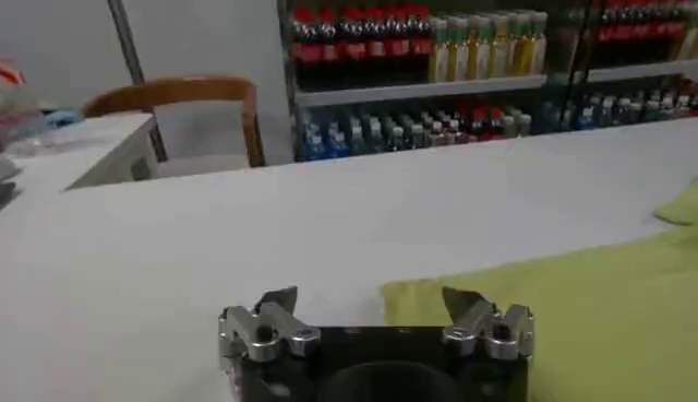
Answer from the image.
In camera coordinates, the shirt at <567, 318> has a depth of 24 centimeters.
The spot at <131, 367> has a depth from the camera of 22 centimeters.
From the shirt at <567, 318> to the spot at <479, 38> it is 118 centimeters.
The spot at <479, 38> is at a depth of 119 centimeters.
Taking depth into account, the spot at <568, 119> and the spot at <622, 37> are 36 centimeters apart.
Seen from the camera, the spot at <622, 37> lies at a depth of 128 centimeters.
